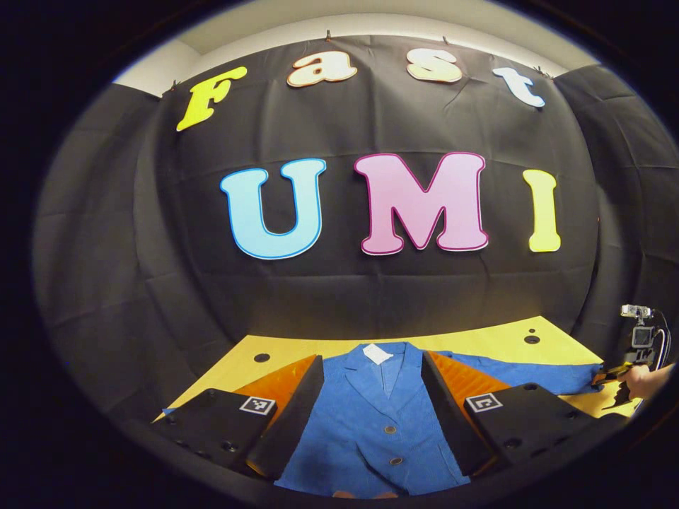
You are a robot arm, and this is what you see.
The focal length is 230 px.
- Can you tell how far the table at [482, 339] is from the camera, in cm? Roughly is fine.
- 57 centimetres
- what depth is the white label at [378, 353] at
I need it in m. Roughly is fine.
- 0.57 metres
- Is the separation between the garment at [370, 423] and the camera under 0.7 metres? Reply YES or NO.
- YES
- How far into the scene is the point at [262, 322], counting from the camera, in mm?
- 704 millimetres
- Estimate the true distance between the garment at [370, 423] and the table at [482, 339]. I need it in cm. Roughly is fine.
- 48 centimetres
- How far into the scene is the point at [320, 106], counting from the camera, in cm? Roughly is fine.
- 52 centimetres
